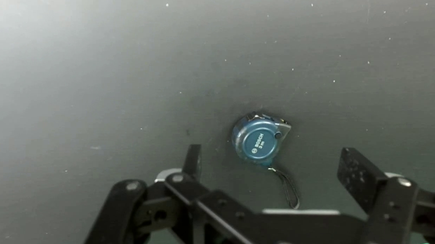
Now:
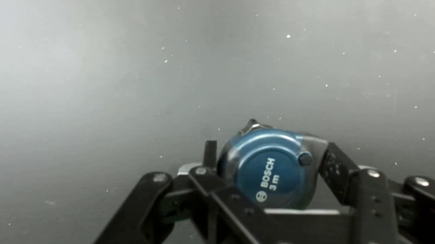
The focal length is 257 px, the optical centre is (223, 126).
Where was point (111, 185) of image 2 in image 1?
[143, 123]
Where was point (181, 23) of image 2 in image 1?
out of view
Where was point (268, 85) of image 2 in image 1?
[262, 12]
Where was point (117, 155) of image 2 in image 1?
[142, 98]
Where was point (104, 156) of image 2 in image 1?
[131, 101]
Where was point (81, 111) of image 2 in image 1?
[100, 66]
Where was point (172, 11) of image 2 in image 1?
out of view
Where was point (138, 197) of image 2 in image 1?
on the gripper
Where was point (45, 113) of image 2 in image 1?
[66, 74]
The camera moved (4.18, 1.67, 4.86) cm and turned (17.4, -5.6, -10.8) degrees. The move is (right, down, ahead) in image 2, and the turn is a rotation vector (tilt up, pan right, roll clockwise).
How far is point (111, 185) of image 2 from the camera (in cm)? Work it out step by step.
In image 1: (143, 123)
Lens distortion: small
Without the rotation = (143, 123) rotated by (-17.4, 5.6, 10.8) degrees = (162, 189)
Shift in x = 162 - 111 = 51 px
Pixels from centre = 162 - 223 = -61 px
Depth = (focal length × move right - pixels from centre × move ahead) / shift = (257 × 4.18 - (-61) × 4.86) / 51 = (1074.26 - (-296.46)) / 51 = 1370.72 / 51 = 26.9 cm
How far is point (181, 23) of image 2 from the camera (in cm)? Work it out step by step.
In image 1: out of view, so can't triangulate
Depth ≈ 25.1 cm
